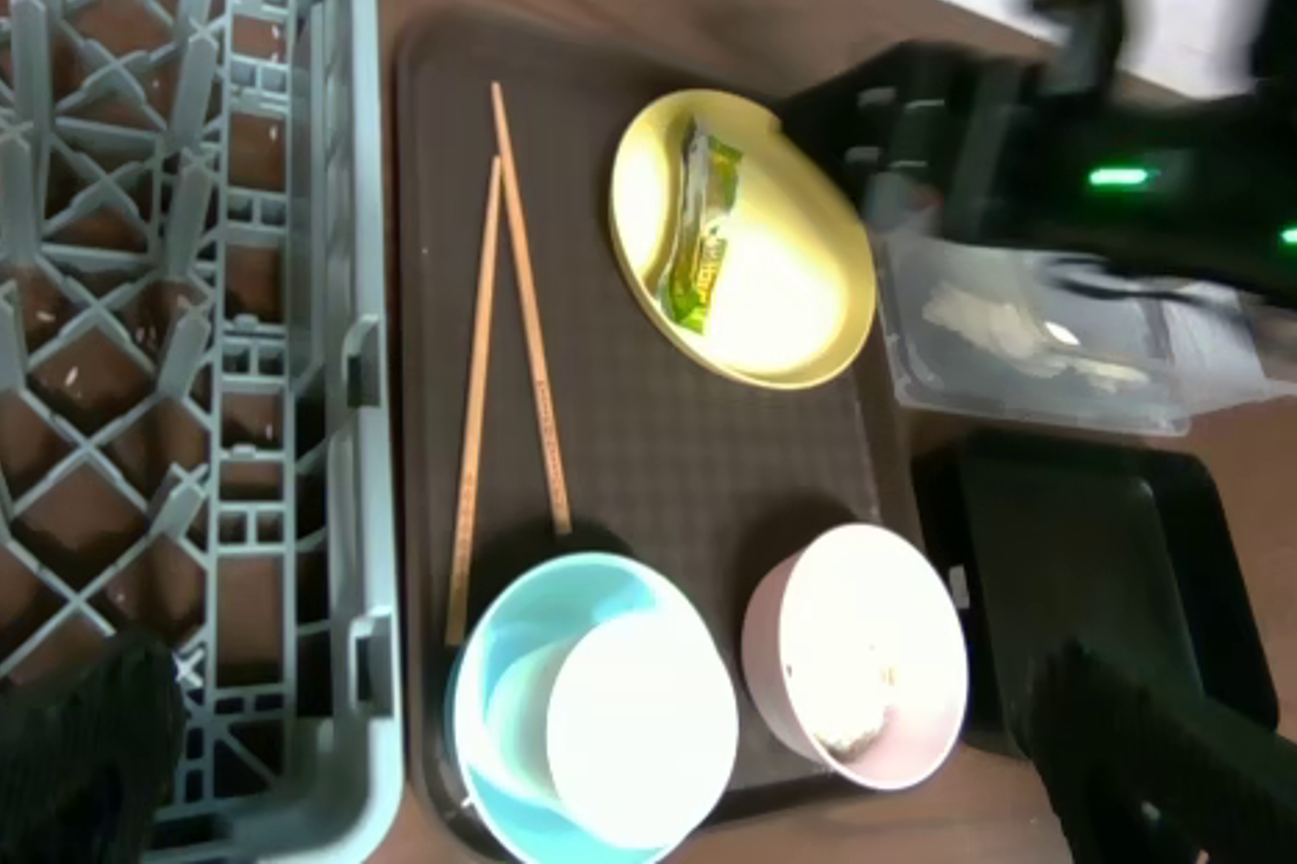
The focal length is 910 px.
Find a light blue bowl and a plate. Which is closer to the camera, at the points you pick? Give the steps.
Light blue bowl: at (592, 587), depth ≈ 36.8 cm
Plate: at (795, 295), depth ≈ 53.9 cm
Compare the depths: 36.8 < 53.9
Closer: light blue bowl
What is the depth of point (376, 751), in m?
0.256
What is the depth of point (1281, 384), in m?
0.654
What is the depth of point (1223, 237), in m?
0.272
